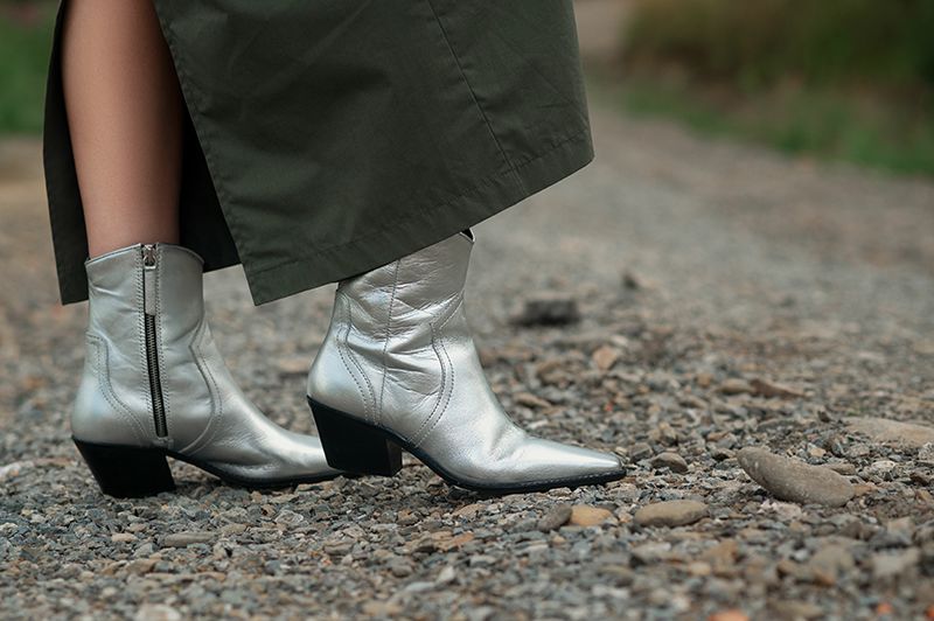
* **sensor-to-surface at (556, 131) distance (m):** 1.32
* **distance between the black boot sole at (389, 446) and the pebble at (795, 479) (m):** 0.32
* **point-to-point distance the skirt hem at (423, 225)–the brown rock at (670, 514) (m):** 0.29
